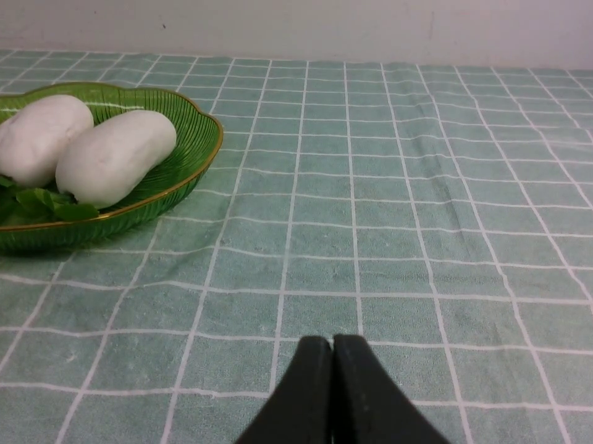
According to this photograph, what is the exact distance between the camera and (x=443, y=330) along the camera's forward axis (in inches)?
12.70

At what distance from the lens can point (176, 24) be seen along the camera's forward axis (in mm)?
737

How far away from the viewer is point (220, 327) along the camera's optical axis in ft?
1.06

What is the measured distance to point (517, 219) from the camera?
42.2 cm

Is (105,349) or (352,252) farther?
(352,252)

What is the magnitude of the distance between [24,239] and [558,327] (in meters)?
0.32

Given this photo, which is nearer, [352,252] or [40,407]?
[40,407]

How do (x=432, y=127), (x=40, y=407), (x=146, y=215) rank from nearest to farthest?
(x=40, y=407) < (x=146, y=215) < (x=432, y=127)

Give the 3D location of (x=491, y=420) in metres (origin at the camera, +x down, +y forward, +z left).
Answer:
(0.098, 0.271, -0.095)

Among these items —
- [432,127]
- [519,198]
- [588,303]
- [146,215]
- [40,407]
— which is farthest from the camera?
[432,127]

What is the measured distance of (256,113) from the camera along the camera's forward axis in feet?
1.94

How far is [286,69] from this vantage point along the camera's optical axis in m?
0.71

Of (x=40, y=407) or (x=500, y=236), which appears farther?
(x=500, y=236)

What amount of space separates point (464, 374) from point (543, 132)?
349 mm

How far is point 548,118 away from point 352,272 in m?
0.35

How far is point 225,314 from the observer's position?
331mm

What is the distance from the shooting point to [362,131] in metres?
0.56

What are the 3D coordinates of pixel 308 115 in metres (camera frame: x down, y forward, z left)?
(-0.112, 0.588, -0.013)

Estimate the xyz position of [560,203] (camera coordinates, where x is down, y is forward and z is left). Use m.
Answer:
(-0.015, 0.442, -0.210)

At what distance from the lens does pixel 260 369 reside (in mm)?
297

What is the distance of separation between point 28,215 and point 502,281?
0.32 metres

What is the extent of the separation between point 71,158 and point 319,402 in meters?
0.36

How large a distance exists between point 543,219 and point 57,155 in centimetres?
37.0
